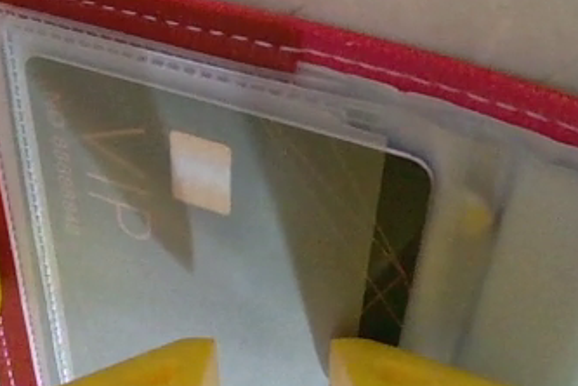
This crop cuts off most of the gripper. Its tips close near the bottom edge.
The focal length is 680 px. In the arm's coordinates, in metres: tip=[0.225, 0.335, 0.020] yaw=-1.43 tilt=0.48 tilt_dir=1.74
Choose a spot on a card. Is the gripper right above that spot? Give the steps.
Card: at (221, 235)
Where the gripper would land: (293, 344)
Error right in the image ≈ -0.011 m
Error up in the image ≈ 0.016 m
Image right, in the arm's axes = (cos(yaw), sin(yaw)) = (cos(-1.43), sin(-1.43)) = (0.140, -0.990)
Image up, in the arm's axes = (-sin(yaw), cos(yaw)) = (0.990, 0.140)
Move = error right × image right + error up × image up = -0.011 × (0.140, -0.990) + 0.016 × (0.990, 0.140) = (0.014, 0.013) m
Goal = tip + move = (0.225, 0.335) + (0.014, 0.013) = (0.239, 0.348) m
Length of the move = √(0.014² + 0.013²) = 0.019 m
Lined up (within 0.02 m)? 0.019 < 0.02, so yes
